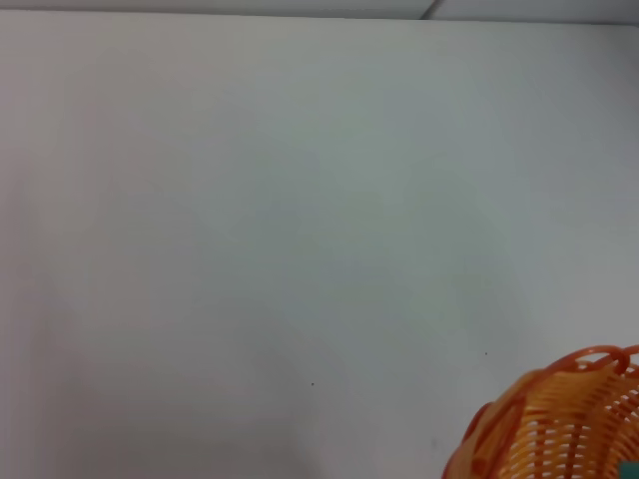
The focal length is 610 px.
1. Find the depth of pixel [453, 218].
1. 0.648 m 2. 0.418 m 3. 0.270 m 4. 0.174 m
2
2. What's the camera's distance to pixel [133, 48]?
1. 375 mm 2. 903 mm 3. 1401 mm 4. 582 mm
1
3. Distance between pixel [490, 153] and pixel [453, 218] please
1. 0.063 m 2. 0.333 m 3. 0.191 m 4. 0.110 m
1
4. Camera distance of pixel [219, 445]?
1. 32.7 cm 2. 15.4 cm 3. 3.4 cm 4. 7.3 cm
1
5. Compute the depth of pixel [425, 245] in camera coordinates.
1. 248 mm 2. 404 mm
2
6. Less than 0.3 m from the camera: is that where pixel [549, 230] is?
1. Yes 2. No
2
